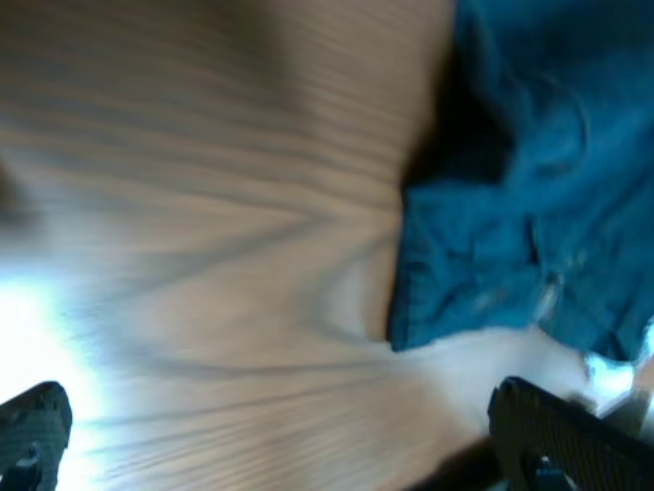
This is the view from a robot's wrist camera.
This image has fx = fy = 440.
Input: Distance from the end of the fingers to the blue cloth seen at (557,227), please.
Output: 29.6 centimeters.
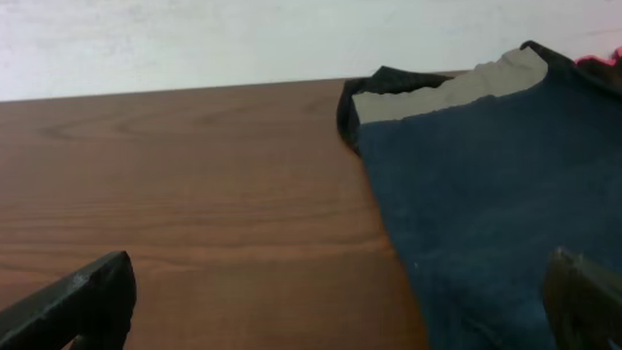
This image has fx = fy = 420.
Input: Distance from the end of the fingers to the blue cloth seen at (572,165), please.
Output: 34.4 centimeters.
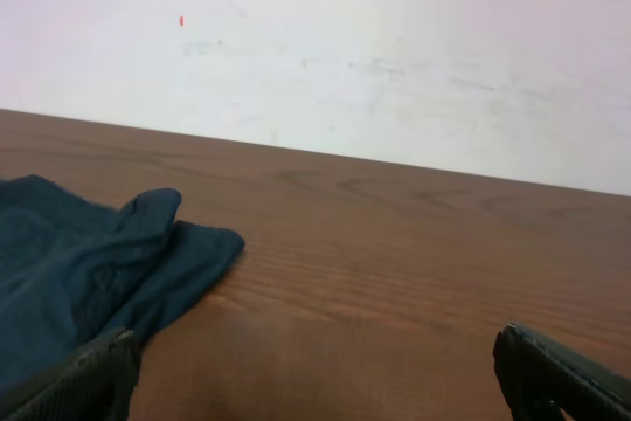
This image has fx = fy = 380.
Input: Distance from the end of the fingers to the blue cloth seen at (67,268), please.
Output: 22.0 centimeters.
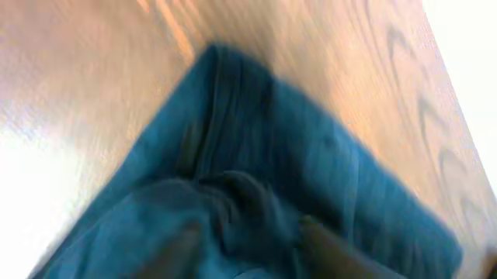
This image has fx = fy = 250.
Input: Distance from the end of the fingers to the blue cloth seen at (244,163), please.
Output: 12.2 centimeters.
